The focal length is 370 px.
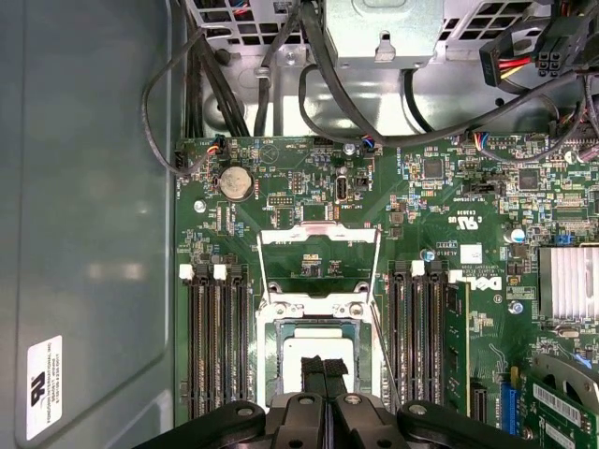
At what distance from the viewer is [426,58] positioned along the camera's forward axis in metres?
0.153

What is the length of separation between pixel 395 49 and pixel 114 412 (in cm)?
20.2

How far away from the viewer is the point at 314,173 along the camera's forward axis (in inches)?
9.16

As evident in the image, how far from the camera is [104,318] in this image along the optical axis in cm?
16.1

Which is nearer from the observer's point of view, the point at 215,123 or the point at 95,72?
the point at 95,72

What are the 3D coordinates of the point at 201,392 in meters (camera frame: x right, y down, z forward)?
(-0.061, 0.102, 0.229)

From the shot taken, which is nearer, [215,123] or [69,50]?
[69,50]

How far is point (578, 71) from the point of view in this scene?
0.666 ft

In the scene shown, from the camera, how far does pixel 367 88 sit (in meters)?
0.246

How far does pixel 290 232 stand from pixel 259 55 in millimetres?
141

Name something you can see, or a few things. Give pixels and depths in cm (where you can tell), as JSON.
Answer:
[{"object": "round silver battery", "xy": [235, 182], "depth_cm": 22.8}, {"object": "green board", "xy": [309, 187], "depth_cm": 23.2}, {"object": "cover", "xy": [318, 229]}]

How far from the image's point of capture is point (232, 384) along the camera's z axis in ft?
0.751

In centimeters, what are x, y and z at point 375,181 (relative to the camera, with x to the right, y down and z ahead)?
(4.7, -3.0, 23.1)

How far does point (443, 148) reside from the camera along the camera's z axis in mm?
229

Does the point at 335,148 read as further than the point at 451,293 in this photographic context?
Yes

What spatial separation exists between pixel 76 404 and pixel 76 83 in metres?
0.125

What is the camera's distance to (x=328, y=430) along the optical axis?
0.107 m

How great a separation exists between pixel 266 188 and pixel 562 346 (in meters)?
0.205
